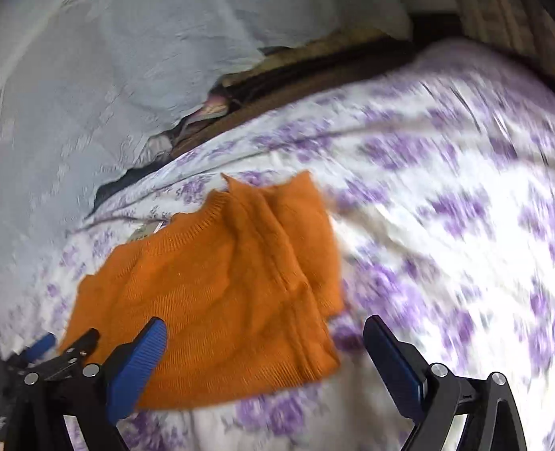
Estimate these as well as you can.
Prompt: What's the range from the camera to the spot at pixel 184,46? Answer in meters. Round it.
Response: 0.39

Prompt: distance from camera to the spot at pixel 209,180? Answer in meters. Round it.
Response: 0.28

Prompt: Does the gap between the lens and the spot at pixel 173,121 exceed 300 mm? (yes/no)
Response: Yes.

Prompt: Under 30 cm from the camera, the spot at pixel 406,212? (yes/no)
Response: Yes.

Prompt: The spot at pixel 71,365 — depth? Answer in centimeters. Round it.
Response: 11

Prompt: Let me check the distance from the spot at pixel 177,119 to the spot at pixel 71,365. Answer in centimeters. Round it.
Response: 52

